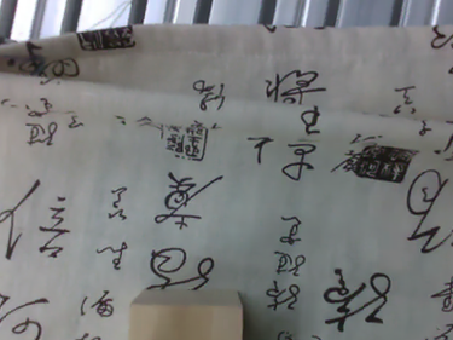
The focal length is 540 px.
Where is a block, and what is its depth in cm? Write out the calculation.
Pixel: (186, 326)
Edges: (129, 337), (242, 337)
Apparent span = 242 - 129 = 113 px
Actual span ≈ 5.7 cm
Depth = focal length · actual span / apparent span = 540 · 5.7 / 113 = 27.2 cm
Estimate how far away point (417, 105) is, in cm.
33.7
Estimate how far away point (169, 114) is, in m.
0.30
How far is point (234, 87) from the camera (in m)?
0.34
